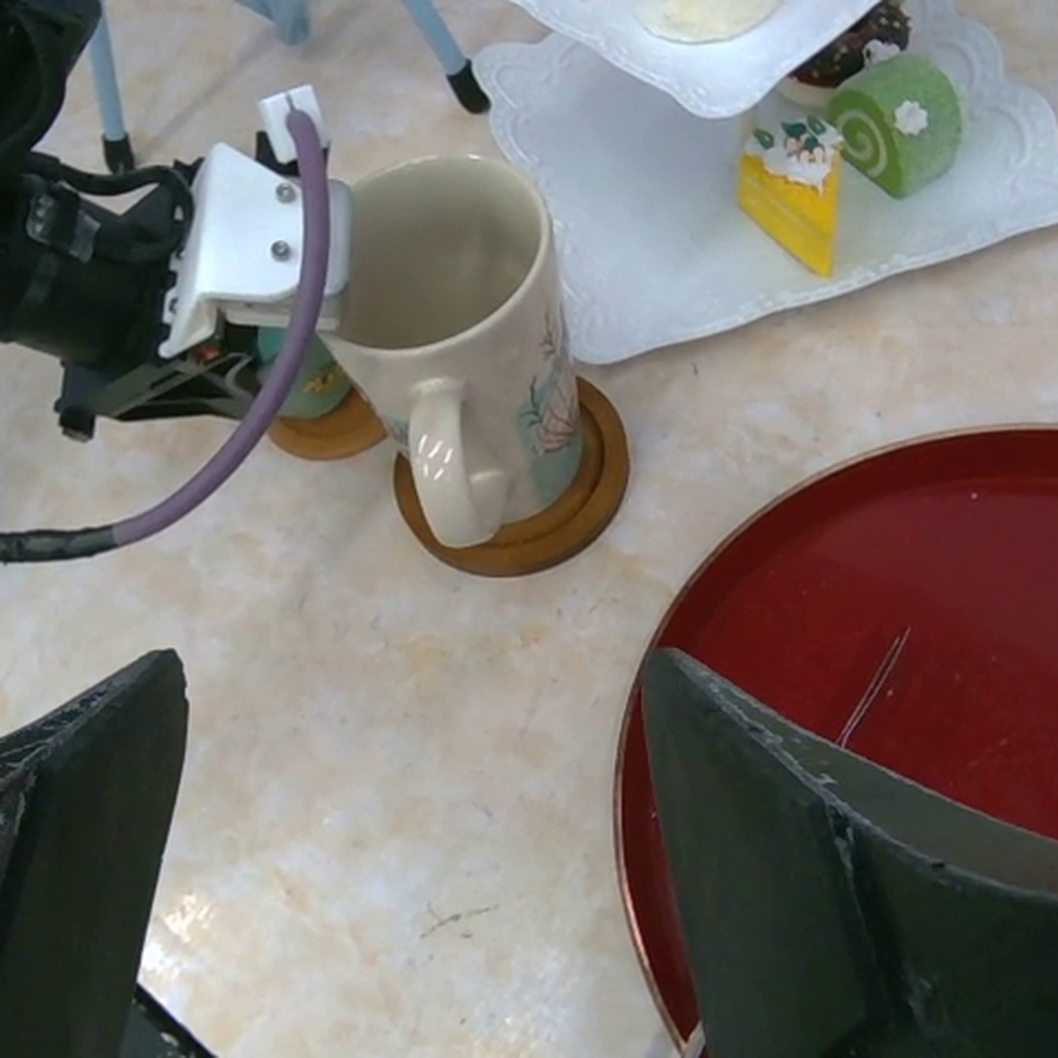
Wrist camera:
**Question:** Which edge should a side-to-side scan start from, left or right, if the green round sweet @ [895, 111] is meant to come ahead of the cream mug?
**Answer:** right

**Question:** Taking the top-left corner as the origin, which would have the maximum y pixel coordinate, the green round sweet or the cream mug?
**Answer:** the cream mug

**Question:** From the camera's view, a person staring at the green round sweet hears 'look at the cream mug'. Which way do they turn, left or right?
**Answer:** left

